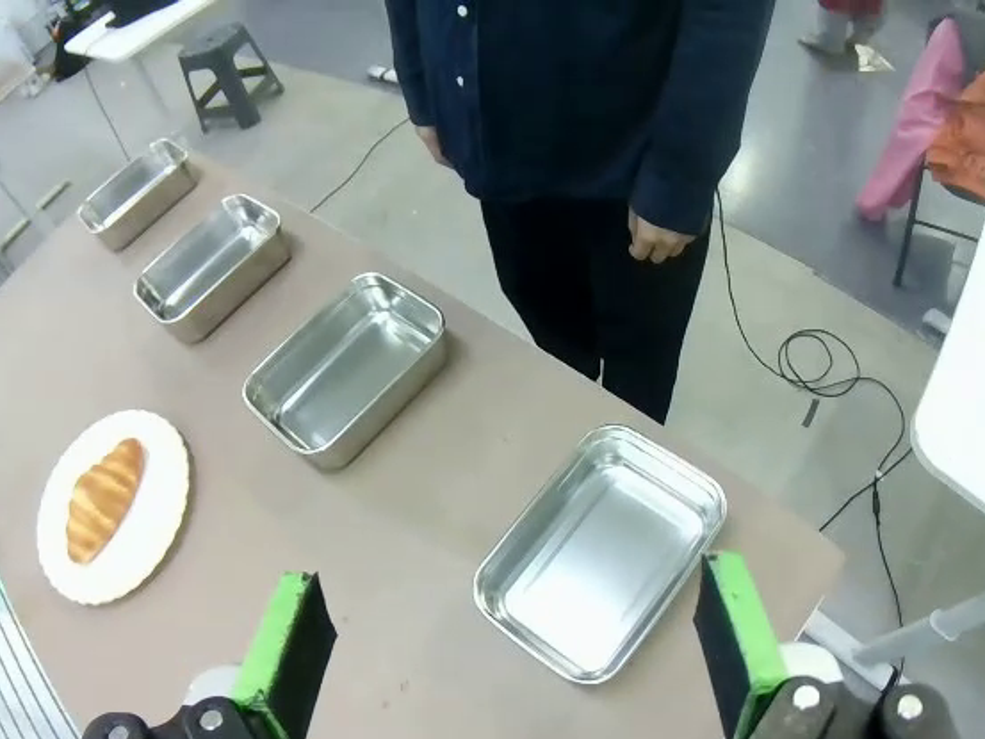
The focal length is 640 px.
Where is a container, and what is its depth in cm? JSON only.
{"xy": [588, 568], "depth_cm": 49.9}
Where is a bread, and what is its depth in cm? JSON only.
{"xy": [105, 490], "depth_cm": 57.8}
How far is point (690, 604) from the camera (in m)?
0.477
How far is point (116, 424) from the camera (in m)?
0.639
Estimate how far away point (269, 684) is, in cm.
9.9
